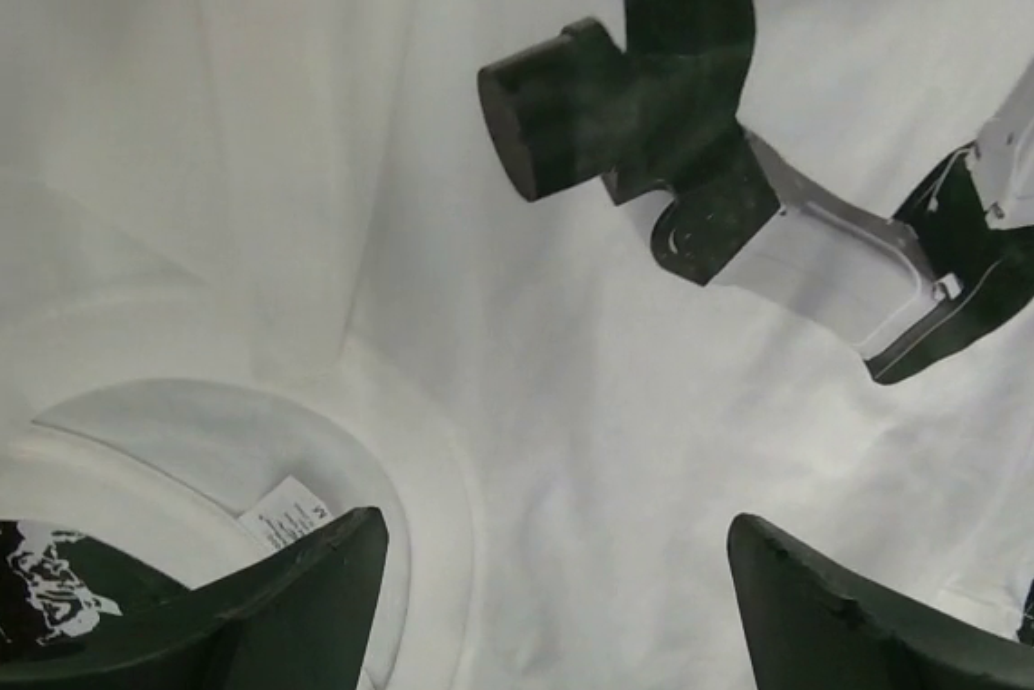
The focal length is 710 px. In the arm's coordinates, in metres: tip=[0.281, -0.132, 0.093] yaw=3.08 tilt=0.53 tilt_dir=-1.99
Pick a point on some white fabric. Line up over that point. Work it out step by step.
White fabric: at (573, 412)
Where the gripper would land: (506, 404)
Offset right in the image ≈ 0.022 m
Offset up in the image ≈ -0.004 m
Image right, in the arm's axes = (cos(yaw), sin(yaw)) = (cos(3.08), sin(3.08)) = (-0.998, 0.062)
Image up, in the arm's axes = (-sin(yaw), cos(yaw)) = (-0.062, -0.998)
Move = offset right * image right + offset up * image up = 0.022 * (-0.998, 0.062) + (-0.004) * (-0.062, -0.998) = (-0.022, 0.005) m
New position = tip + move = (0.281, -0.132) + (-0.022, 0.005) = (0.259, -0.127) m
Length of the move = sqrt((-0.022)^2 + 0.005^2) = 0.023 m
Lined up already (within 0.02 m)? 0.023 >= 0.02, so no
